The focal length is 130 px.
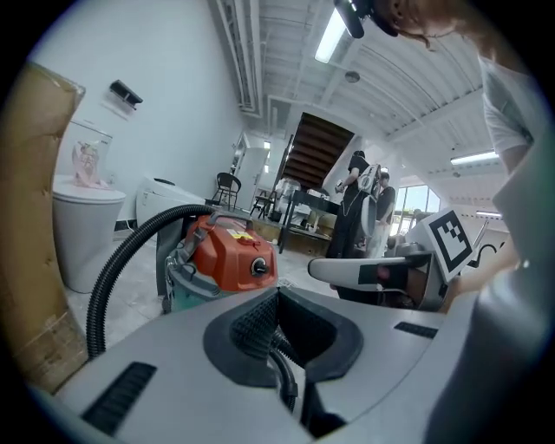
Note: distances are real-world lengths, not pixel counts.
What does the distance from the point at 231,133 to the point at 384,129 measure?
3.286 metres

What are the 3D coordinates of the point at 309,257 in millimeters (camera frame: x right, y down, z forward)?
(499, 496, 1938)

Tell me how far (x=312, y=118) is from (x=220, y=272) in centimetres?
324.9

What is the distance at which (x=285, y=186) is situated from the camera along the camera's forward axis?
3.124m

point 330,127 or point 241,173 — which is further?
point 241,173

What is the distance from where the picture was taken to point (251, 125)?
9.846 feet

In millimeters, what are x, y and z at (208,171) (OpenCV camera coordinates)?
(-1218, -963, 2121)

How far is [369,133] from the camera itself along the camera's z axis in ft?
6.653

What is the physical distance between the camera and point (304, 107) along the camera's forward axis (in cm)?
199.4

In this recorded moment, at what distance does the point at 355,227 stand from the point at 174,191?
177.0 cm

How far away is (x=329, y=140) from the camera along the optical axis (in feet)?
8.766

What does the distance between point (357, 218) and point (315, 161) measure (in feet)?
8.514

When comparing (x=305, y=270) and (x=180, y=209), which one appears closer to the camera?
(x=180, y=209)

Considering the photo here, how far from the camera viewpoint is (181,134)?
1.155 metres

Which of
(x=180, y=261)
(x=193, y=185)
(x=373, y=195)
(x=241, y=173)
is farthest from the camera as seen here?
(x=241, y=173)

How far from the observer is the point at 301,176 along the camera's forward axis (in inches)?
150.46

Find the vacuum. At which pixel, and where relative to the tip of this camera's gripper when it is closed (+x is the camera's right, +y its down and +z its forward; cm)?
(227, 256), offset (-10.3, 0.9, 13.6)

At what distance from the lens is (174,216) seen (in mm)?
295
